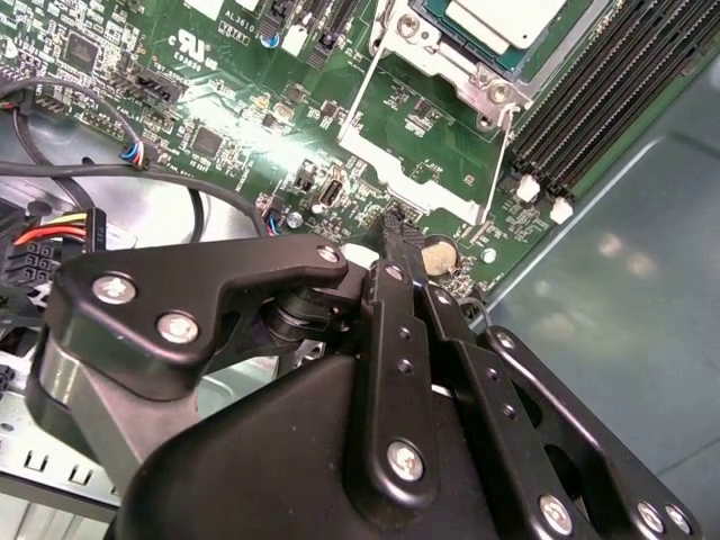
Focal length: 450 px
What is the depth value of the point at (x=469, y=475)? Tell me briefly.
The camera is separated from the point at (x=469, y=475) by 3.0 inches.
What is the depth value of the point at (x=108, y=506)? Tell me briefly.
The camera is separated from the point at (x=108, y=506) by 8.3 inches.
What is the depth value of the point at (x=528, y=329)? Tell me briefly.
The camera is separated from the point at (x=528, y=329) by 8.2 inches.
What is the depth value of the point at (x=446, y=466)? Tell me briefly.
The camera is separated from the point at (x=446, y=466) by 2.9 inches.
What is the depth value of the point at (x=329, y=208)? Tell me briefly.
The camera is separated from the point at (x=329, y=208) by 8.6 inches.
